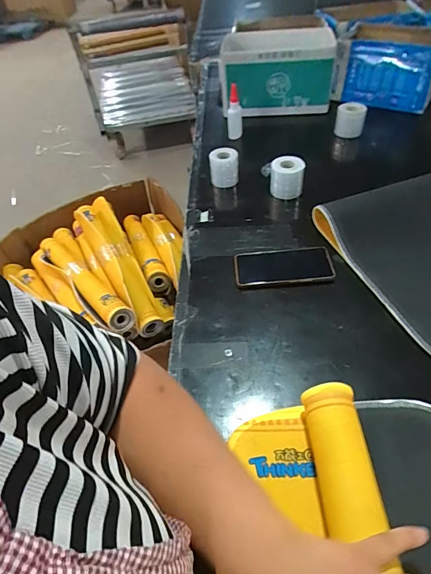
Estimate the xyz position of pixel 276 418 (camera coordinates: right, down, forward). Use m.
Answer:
(0.074, 0.160, 0.458)

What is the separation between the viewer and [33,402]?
197 mm

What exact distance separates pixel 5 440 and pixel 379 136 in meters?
1.115

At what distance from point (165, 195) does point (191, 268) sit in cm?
70.8

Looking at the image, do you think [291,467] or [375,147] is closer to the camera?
[291,467]

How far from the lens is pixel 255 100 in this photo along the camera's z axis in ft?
3.362

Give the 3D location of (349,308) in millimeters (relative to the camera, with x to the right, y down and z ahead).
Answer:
(211, 34, 591)

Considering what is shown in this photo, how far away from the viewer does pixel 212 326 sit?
590 mm

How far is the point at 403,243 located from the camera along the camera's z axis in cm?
65.2

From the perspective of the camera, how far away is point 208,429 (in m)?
0.332

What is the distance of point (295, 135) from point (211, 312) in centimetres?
73.0

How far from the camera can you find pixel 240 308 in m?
0.612

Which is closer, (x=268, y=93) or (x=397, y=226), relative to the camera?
(x=397, y=226)

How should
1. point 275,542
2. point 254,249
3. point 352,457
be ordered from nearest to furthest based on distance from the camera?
1. point 275,542
2. point 352,457
3. point 254,249

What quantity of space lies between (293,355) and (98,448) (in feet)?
1.192

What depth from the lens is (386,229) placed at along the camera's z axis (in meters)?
0.661

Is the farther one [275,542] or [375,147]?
[375,147]

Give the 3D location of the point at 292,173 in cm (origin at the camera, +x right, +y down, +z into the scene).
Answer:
(15.8, -23.4, 77.5)

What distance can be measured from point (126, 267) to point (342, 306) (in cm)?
59.8

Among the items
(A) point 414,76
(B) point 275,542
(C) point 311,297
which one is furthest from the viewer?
(A) point 414,76

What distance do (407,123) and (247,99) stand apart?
0.444 metres

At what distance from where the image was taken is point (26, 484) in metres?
0.171

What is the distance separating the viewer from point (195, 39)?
1.493 m
